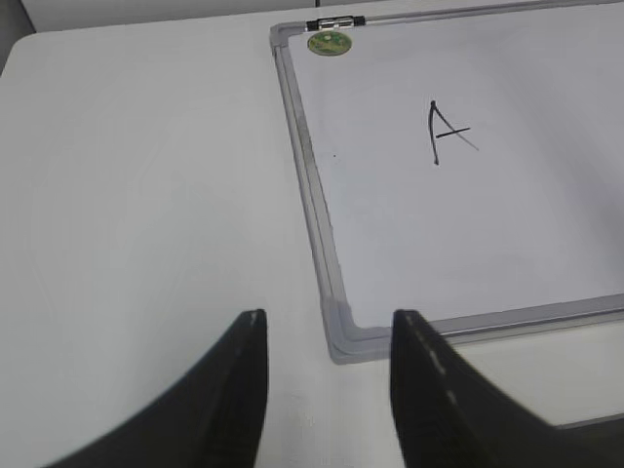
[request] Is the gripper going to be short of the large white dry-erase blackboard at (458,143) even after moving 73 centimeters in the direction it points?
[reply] No.
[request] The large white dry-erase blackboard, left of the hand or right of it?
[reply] The lateral correction needed for the large white dry-erase blackboard is to the right.
